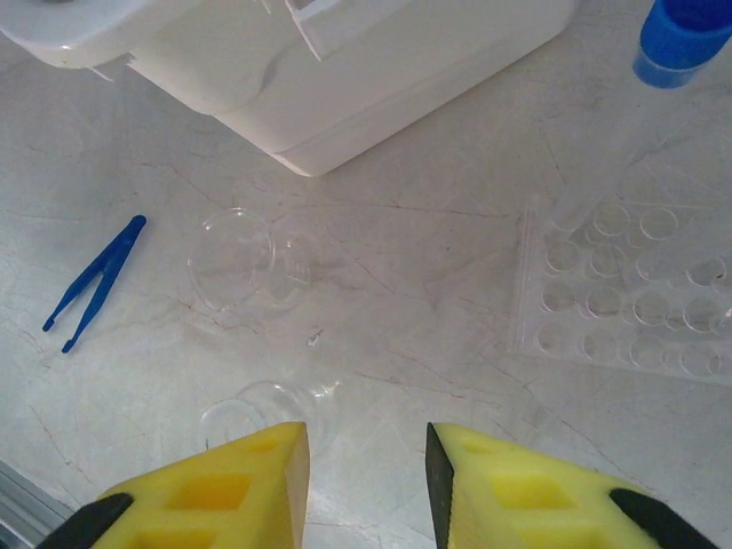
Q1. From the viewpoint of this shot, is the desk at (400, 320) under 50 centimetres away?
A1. Yes.

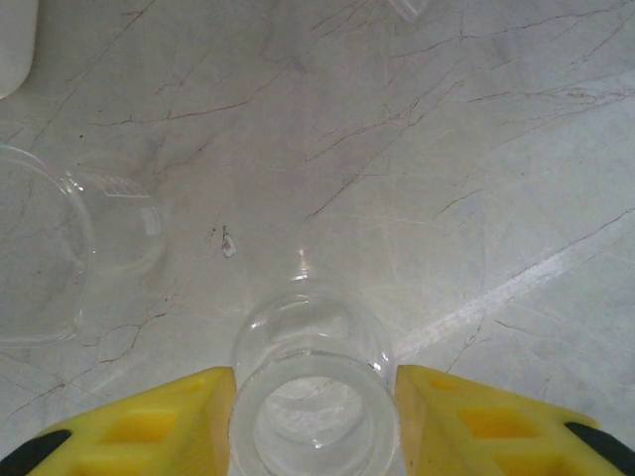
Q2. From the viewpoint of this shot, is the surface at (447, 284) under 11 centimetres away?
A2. No.

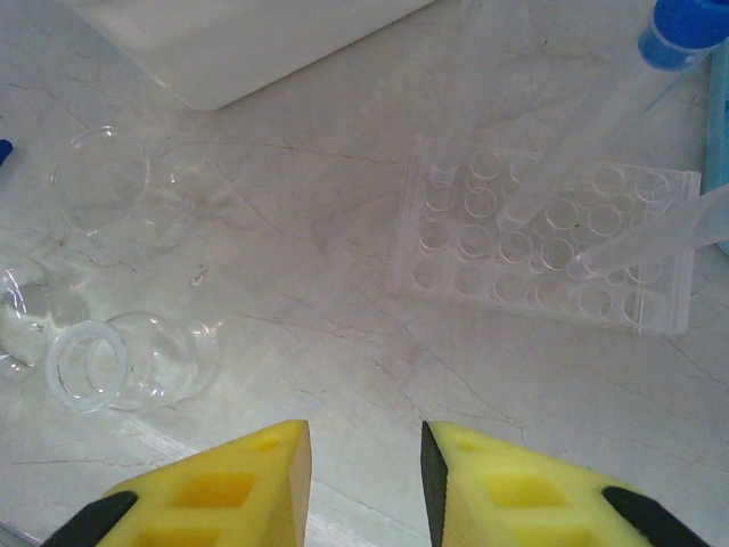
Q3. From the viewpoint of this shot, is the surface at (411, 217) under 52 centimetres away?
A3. Yes.

